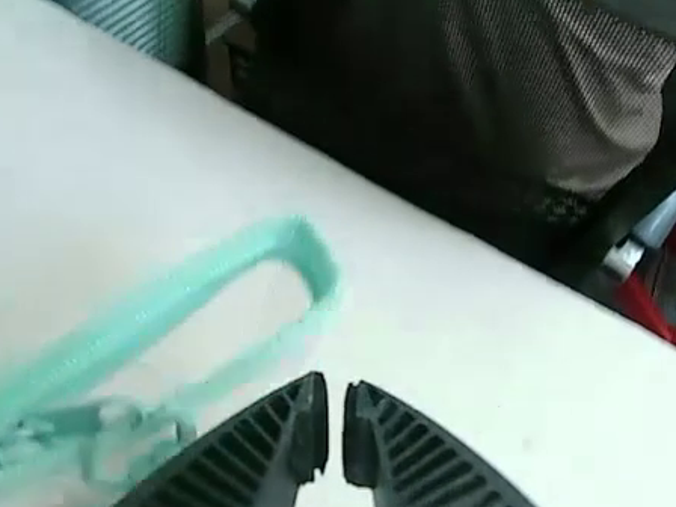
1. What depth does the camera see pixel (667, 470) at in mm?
406
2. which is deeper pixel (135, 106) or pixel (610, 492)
pixel (135, 106)
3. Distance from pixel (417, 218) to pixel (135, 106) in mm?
205
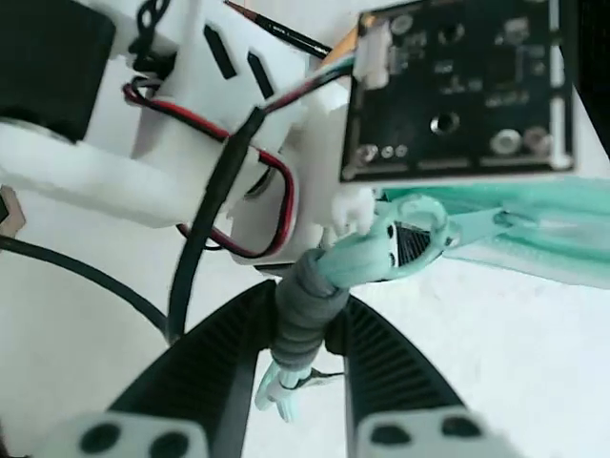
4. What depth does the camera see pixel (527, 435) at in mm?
390
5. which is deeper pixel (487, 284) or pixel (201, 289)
pixel (487, 284)
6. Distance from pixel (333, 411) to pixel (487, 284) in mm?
181
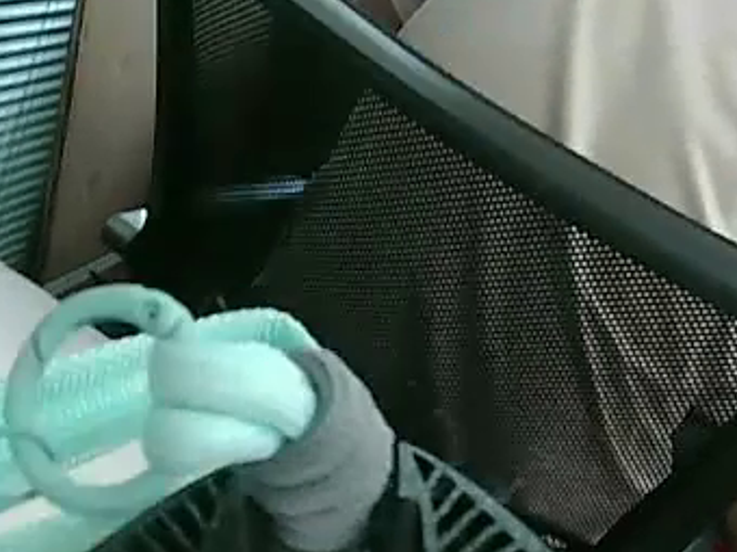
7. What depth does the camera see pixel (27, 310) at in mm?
480
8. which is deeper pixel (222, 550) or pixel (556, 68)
pixel (556, 68)
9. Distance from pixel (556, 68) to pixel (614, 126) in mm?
49
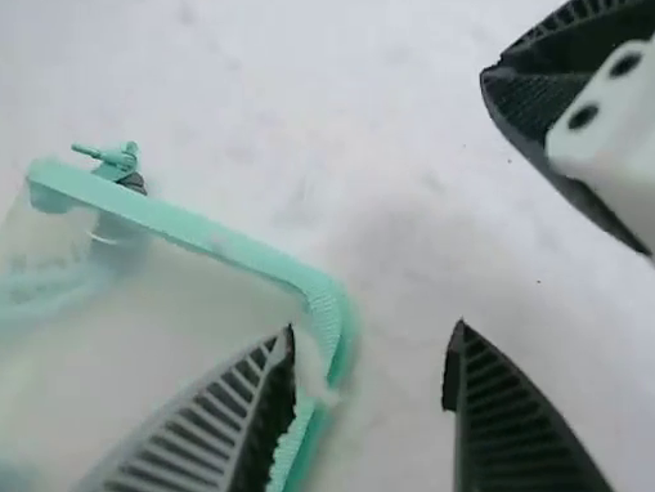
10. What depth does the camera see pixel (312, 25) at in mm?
217
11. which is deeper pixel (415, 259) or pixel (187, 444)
pixel (415, 259)
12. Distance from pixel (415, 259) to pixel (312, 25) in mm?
96
